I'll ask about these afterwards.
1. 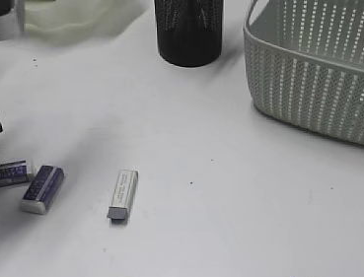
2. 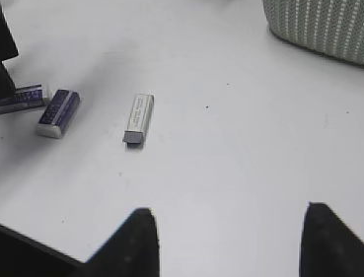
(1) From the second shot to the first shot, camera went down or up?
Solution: up
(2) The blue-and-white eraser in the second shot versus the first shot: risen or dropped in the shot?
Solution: risen
